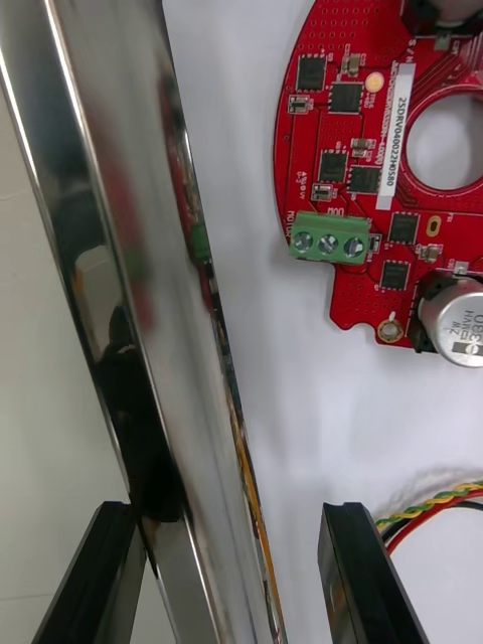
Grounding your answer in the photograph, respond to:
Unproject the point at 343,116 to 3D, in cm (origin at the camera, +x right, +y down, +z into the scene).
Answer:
(2.3, -4.3, 8.3)

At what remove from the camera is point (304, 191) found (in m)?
0.089

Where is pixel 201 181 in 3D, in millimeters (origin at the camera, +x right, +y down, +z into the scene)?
(-7, -32, 91)

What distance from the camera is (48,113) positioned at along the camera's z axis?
0.060 meters

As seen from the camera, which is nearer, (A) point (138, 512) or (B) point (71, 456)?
(A) point (138, 512)

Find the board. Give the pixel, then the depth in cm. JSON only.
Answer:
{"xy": [371, 151], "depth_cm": 8.4}

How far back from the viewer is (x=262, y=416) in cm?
11.1

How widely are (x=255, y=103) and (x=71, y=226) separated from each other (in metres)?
0.049

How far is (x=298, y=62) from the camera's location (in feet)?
0.267

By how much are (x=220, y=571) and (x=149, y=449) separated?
1.56 inches

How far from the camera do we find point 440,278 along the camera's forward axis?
83 millimetres

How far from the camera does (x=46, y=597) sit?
0.469ft

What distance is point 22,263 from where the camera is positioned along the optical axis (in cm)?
10.1

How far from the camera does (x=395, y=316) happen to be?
0.309 feet

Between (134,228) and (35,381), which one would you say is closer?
(134,228)

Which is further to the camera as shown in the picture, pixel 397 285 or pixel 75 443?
pixel 75 443

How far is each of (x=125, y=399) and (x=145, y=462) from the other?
0.048 ft

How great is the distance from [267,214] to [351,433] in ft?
0.211
